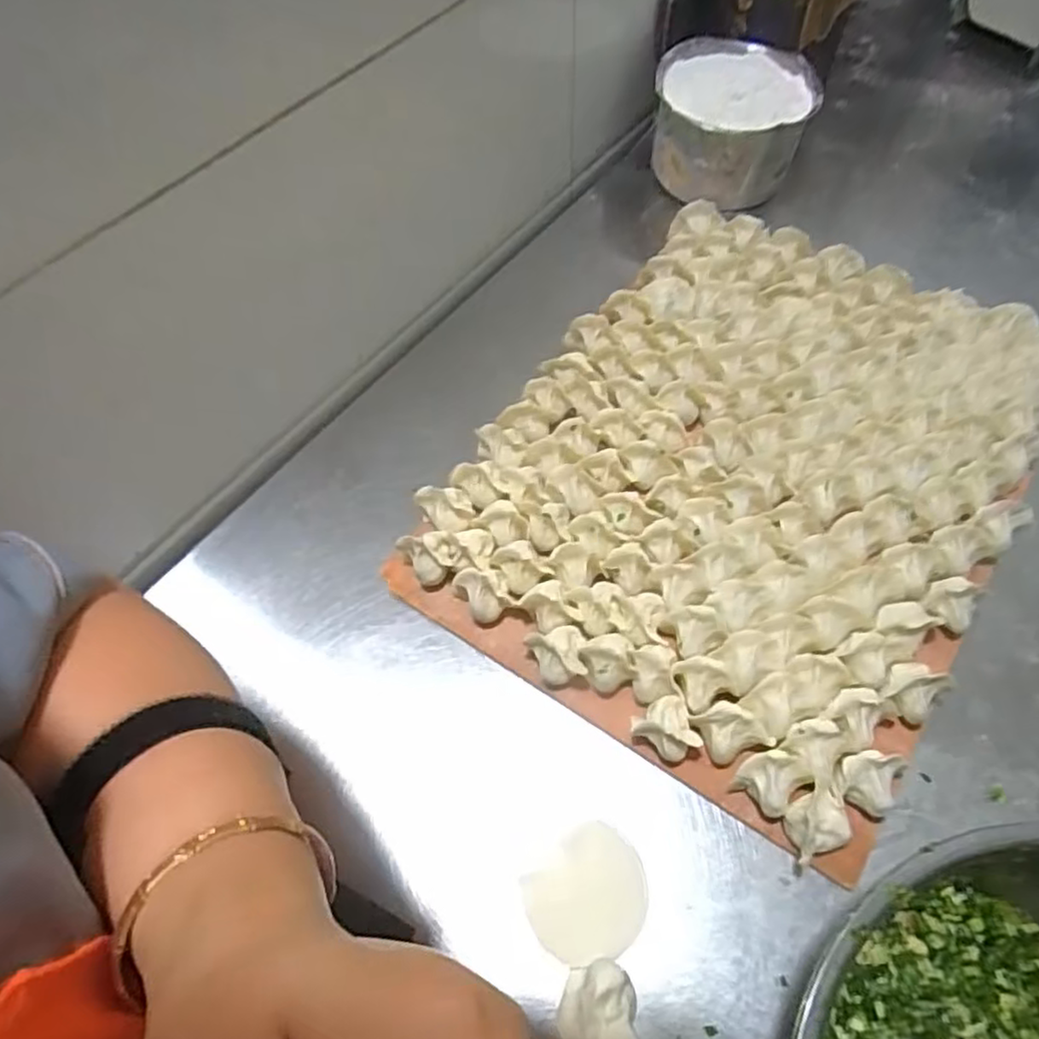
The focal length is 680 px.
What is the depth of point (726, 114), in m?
0.619
